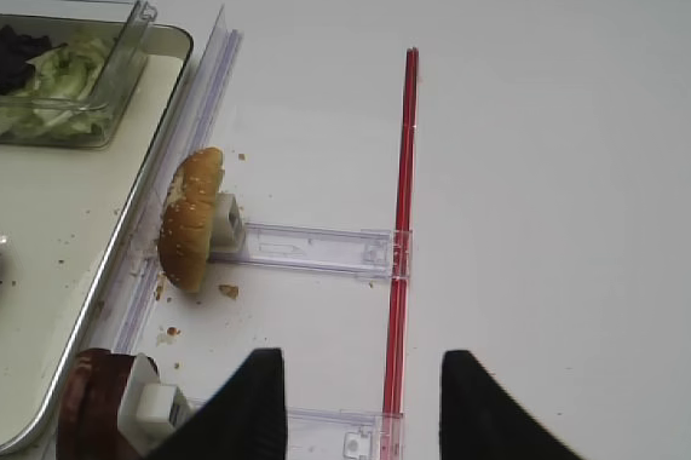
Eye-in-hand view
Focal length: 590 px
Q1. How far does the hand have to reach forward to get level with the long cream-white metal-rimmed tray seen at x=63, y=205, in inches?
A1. about 11.9in

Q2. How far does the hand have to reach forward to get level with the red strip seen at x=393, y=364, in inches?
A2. about 8.1in

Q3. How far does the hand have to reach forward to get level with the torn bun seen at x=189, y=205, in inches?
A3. about 8.5in

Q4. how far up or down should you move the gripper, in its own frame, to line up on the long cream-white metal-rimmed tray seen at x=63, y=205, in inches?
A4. down by 2.5in

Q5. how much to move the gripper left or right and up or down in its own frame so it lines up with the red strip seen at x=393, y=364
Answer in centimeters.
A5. right by 2.0cm / down by 13.4cm

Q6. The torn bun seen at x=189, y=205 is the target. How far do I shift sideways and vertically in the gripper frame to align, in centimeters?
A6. left by 9.7cm / down by 3.4cm

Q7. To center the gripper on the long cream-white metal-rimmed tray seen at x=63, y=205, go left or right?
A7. left

